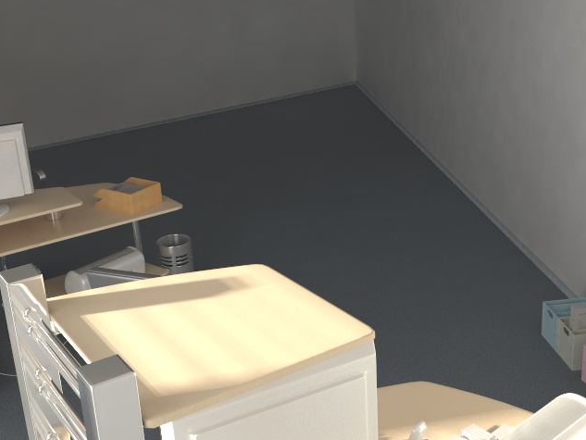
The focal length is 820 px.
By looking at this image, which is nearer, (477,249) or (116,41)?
(477,249)

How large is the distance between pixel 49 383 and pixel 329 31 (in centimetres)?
907

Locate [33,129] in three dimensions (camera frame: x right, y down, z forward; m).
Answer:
(-2.72, -0.95, 8.48)

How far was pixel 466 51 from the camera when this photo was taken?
20.5ft

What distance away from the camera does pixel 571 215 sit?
4718mm

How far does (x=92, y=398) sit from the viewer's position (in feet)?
4.09

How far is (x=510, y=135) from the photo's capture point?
5.52 metres

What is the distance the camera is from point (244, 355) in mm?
1480

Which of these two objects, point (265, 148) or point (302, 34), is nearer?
point (265, 148)

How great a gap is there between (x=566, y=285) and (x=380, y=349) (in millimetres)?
1285

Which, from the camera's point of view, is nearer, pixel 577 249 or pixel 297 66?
pixel 577 249

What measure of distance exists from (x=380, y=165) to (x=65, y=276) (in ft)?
11.3

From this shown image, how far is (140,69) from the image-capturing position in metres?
8.97

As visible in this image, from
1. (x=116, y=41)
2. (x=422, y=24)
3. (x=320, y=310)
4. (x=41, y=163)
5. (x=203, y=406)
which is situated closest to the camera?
(x=203, y=406)

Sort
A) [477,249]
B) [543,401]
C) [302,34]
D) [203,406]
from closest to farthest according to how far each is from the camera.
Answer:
[203,406], [543,401], [477,249], [302,34]

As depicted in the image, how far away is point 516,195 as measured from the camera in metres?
5.53

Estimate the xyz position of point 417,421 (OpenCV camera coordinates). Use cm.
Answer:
(37, 61, 253)

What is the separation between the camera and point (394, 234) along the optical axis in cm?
583

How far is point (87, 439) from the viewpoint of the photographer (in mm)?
1336

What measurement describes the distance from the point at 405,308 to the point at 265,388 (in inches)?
124

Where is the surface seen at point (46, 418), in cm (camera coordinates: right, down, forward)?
(-52, 42, 173)

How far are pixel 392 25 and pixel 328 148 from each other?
61.4 inches

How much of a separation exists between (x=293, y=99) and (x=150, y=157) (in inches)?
103
